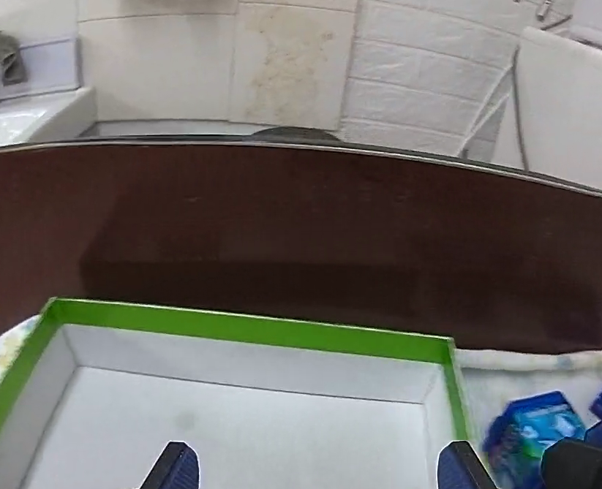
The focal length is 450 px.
[request] Please compare the spot at pixel column 30, row 25 and the spot at pixel column 473, row 328 and say which is nearer to the camera.
[reply] spot at pixel column 473, row 328
[request] Estimate the real-world distance between the spot at pixel column 213, row 59 and the spot at pixel column 77, row 312. Give it in inches. Digits only.
[reply] 21.3
[request] Looking at this photo, is the spot at pixel column 213, row 59 or the spot at pixel column 420, row 280 farther from where the picture was taken?
[reply] spot at pixel column 213, row 59
